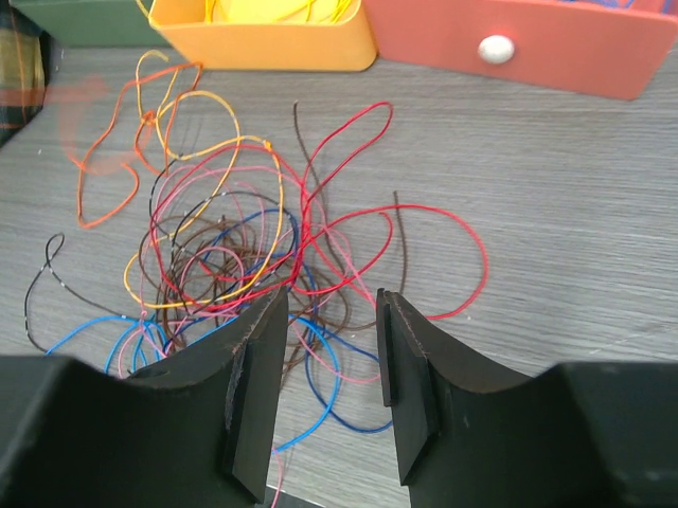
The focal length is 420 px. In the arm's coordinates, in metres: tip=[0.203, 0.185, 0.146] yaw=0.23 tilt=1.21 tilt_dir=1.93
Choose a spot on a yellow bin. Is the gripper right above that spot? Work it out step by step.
Yellow bin: at (342, 44)
Spot straight below the gripper: (399, 340)
Gap right in the picture ≈ -0.026 m
Gap up in the picture ≈ 0.207 m
Picture right, in the arm's axes = (cos(yaw), sin(yaw)) = (cos(0.23), sin(0.23)) = (0.974, 0.228)
Picture up, in the arm's axes = (-sin(yaw), cos(yaw)) = (-0.228, 0.974)
Move = gap right × picture right + gap up × picture up = -0.026 × (0.974, 0.228) + 0.207 × (-0.228, 0.974) = (-0.073, 0.196) m
Target = tip + move = (0.203, 0.185) + (-0.073, 0.196) = (0.130, 0.381) m
Length of the move = √((-0.073)² + 0.196²) = 0.209 m
Lined up (within 0.02 m)? 0.209 ≥ 0.02, so no
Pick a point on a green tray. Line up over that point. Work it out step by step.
Green tray: at (104, 23)
Spot straight below the gripper: (399, 340)
Gap right in the picture ≈ -0.260 m
Gap up in the picture ≈ 0.295 m
Picture right, in the arm's axes = (cos(yaw), sin(yaw)) = (cos(0.23), sin(0.23)) = (0.974, 0.228)
Picture up, in the arm's axes = (-sin(yaw), cos(yaw)) = (-0.228, 0.974)
Move = gap right × picture right + gap up × picture up = -0.260 × (0.974, 0.228) + 0.295 × (-0.228, 0.974) = (-0.321, 0.228) m
Target = tip + move = (0.203, 0.185) + (-0.321, 0.228) = (-0.118, 0.413) m
Length of the move = √((-0.321)² + 0.228²) = 0.394 m
Lined up already (within 0.02 m)? 0.394 ≥ 0.02, so no
